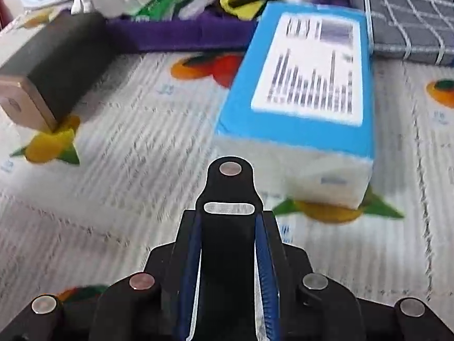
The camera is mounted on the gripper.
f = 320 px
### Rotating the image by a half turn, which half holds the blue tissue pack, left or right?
left

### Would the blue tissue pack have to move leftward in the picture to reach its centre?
yes

